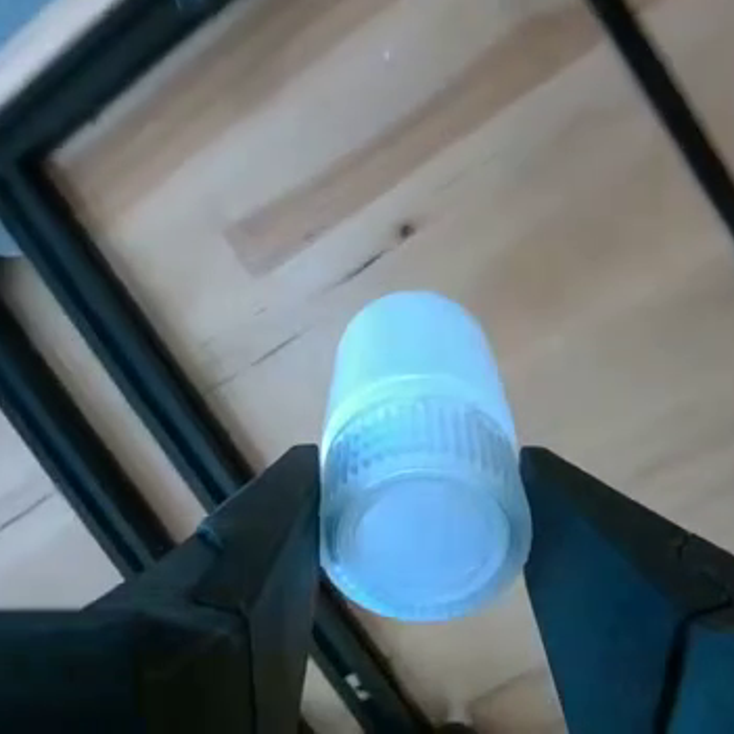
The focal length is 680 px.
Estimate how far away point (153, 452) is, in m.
0.31
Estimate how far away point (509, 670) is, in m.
0.31
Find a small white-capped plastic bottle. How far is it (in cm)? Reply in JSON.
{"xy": [427, 517], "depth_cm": 9.1}
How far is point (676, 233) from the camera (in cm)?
25.7
